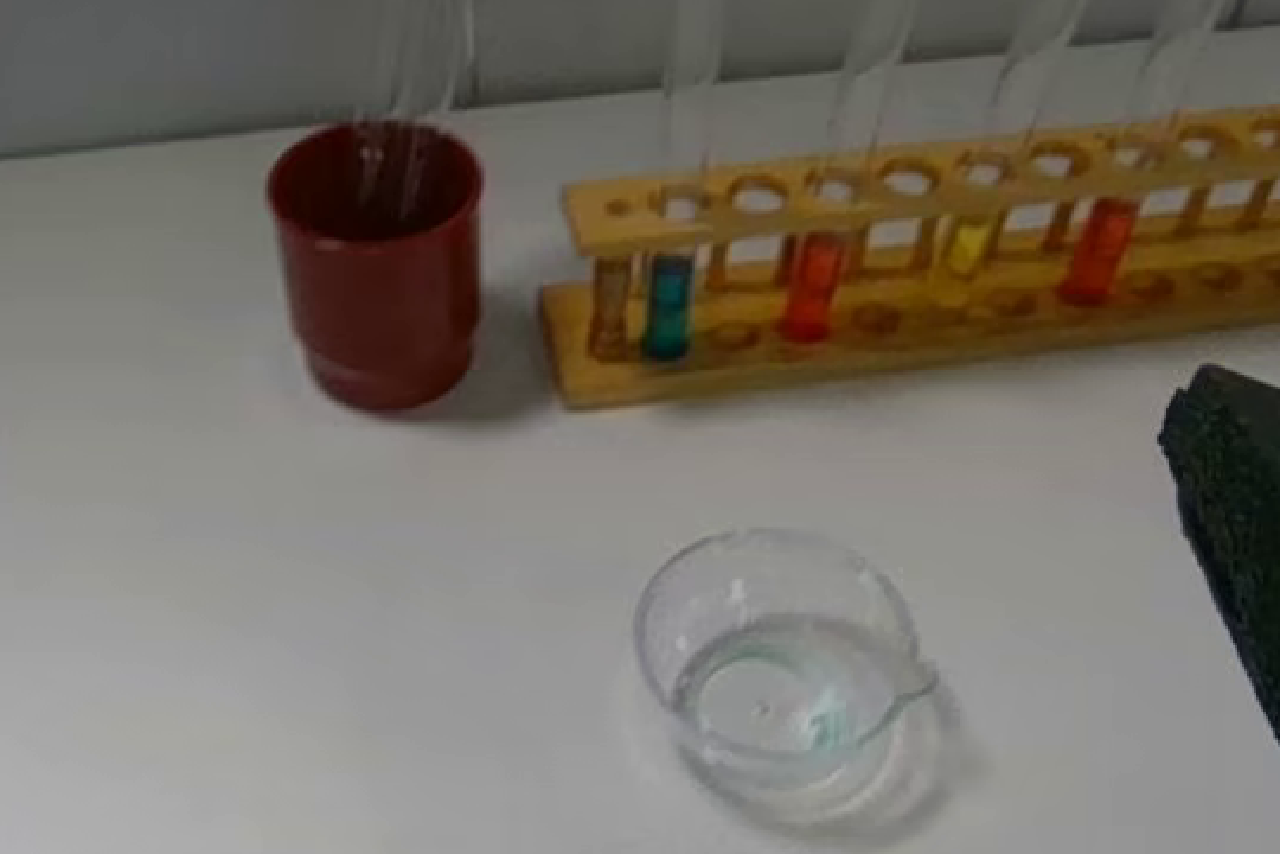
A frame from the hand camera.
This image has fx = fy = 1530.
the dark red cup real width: 0.072 m
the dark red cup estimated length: 0.111 m
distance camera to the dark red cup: 0.550 m
